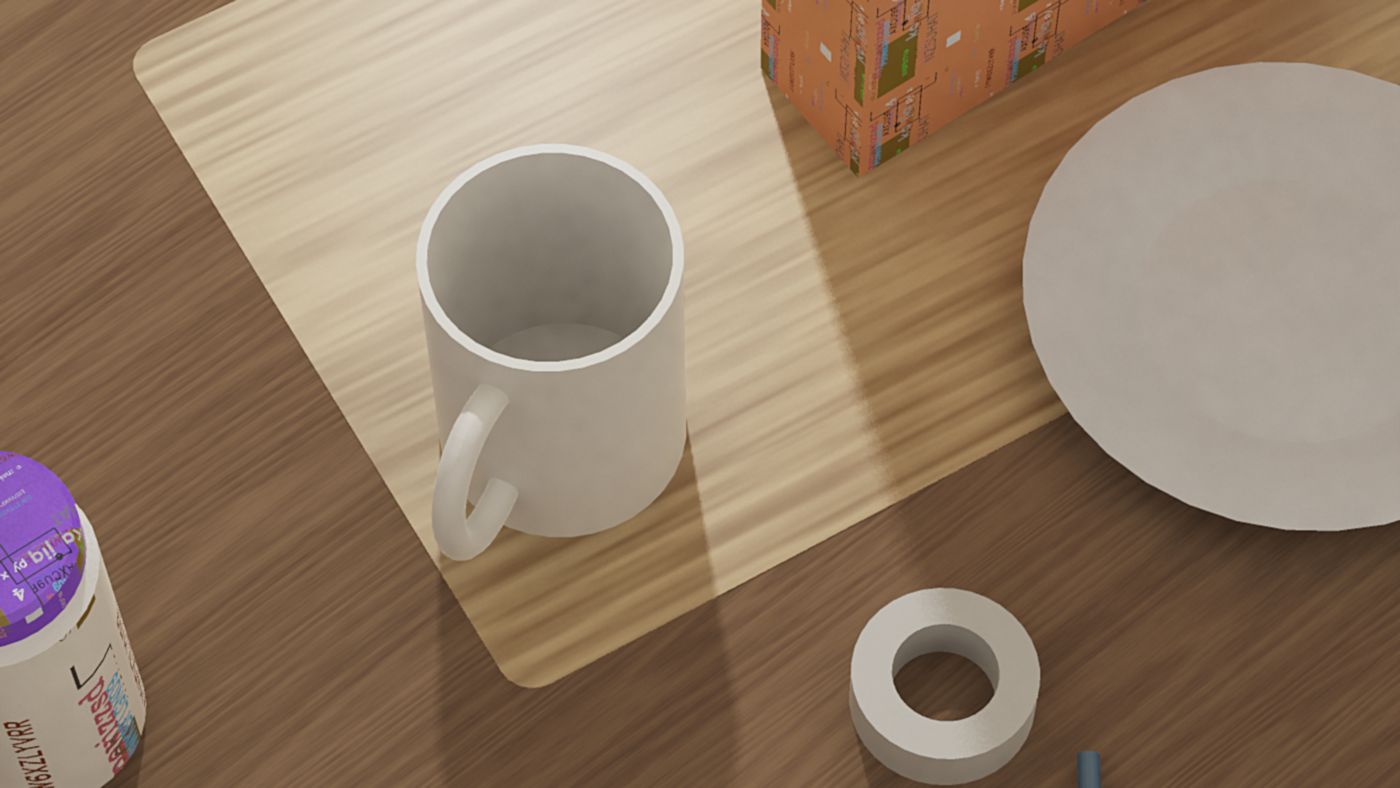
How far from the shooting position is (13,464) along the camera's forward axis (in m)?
1.008

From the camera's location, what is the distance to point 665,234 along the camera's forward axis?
1077 mm

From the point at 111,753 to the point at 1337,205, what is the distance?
42.7 cm

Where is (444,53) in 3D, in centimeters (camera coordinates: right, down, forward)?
(-8.5, -11.3, 122.2)

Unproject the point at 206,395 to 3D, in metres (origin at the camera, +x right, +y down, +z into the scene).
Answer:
(-0.155, 0.000, 1.158)

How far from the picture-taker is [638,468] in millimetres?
1112

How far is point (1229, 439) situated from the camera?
1.140 meters

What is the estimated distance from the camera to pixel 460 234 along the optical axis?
1.094 m

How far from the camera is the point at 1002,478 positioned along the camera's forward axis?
1142mm

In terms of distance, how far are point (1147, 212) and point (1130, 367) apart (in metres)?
0.059

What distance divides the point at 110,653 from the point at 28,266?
0.616 ft

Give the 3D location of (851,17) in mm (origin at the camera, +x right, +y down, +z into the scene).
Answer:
(47, -116, 1129)

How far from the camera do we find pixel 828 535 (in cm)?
113.2

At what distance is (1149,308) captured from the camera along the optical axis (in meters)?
1.167

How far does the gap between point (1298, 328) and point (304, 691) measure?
33.2 cm

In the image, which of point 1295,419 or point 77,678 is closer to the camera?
point 77,678

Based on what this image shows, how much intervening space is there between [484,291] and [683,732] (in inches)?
5.90

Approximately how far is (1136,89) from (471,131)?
220 mm

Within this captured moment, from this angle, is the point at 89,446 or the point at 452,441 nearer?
the point at 452,441

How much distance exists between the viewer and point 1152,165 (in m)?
1.185
